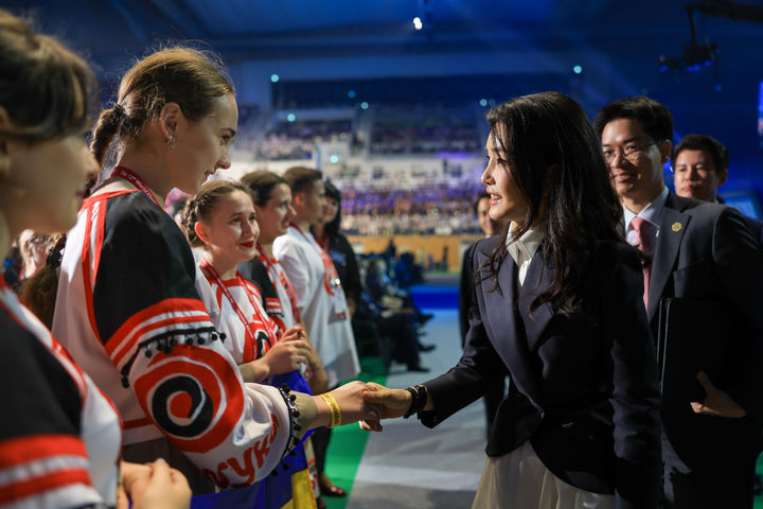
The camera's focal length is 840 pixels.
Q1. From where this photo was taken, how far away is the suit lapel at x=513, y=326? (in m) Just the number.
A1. 1.62

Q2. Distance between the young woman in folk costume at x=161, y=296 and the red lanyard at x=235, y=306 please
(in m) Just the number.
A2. 0.59

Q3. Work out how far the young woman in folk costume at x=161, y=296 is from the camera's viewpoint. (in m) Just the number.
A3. 1.45

